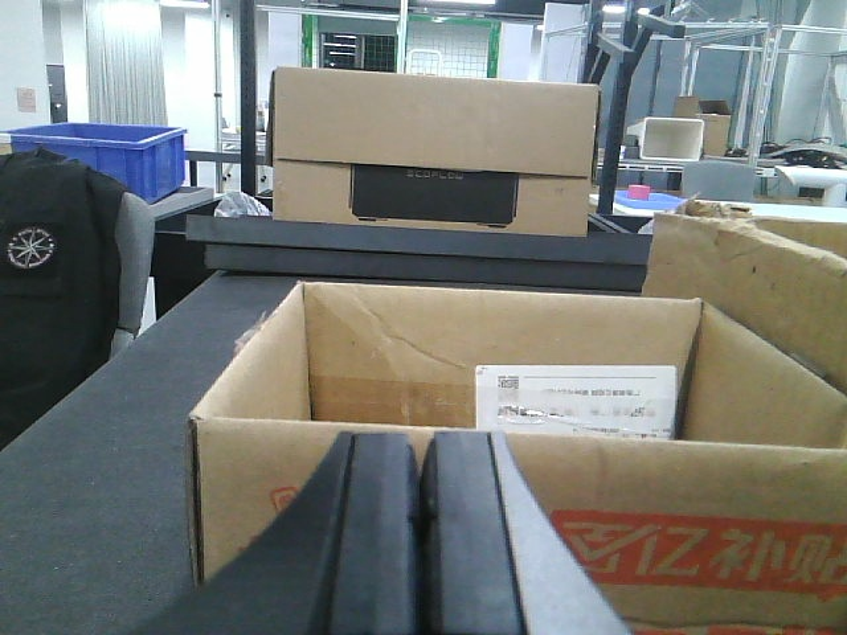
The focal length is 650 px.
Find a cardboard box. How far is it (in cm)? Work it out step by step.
Position in the image: (399, 151)
Edge pixels: (275, 143), (593, 161)
Size in pixels = √((593 - 275)² + (161 - 143)²) = 319 px
Actual size ≈ 48.2 cm
Distance from the camera = focal length × actual size / size in pixels = 650 × 48.2 / 319 = 98.2 cm
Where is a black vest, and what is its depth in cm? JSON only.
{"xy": [60, 261], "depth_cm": 109.2}
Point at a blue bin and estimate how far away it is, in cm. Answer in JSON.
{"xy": [142, 155], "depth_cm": 142.7}
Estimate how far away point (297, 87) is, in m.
0.926
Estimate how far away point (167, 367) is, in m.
0.623
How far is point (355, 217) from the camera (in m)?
1.001
